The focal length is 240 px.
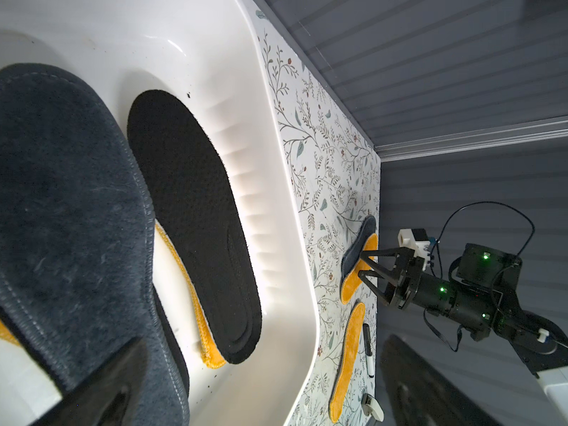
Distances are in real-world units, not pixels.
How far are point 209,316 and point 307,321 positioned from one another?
0.124 meters

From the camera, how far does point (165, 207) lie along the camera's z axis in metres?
0.172

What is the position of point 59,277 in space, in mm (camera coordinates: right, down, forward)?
(-120, 32, 117)

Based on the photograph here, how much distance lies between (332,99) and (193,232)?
41.6 centimetres

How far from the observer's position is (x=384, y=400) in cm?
71.5

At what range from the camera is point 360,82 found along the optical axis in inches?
20.23

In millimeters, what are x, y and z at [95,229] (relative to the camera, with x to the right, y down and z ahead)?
(-111, 9, 131)

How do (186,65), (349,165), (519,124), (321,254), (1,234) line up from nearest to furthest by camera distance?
(1,234) → (186,65) → (321,254) → (349,165) → (519,124)

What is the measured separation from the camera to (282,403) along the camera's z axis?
23.2 centimetres

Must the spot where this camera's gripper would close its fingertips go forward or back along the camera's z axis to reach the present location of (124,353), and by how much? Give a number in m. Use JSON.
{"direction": "back", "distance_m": 0.018}

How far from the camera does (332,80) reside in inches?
20.10

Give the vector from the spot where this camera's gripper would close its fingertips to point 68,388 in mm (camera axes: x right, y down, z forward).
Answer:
(-108, 38, 23)

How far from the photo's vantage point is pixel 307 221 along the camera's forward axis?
40.3 cm

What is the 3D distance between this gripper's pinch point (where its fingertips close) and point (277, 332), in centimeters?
21.3

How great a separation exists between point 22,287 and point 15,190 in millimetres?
45

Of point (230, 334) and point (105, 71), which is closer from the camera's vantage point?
point (105, 71)

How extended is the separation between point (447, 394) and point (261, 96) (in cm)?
20.6

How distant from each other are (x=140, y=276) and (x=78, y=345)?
4.5 centimetres

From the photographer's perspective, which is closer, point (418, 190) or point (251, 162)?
point (251, 162)

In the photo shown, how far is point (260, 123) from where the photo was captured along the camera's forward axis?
215 mm

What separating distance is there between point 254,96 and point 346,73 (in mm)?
359

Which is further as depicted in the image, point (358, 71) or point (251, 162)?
point (358, 71)

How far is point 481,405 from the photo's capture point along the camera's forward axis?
62.1 centimetres

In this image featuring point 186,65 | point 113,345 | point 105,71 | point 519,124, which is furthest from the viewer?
point 519,124

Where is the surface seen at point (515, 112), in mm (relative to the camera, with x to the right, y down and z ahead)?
(521, -214, 592)

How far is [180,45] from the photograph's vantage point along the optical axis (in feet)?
0.636

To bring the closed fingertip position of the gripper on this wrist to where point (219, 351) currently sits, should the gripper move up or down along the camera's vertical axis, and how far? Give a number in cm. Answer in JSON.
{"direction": "down", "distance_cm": 6.3}
